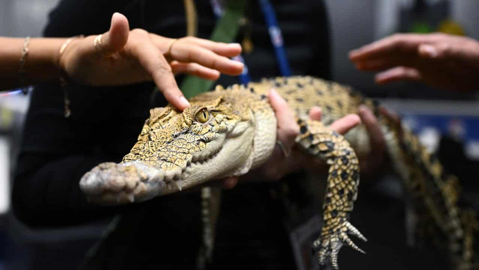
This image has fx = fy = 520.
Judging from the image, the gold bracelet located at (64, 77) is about 7.0 cm long.
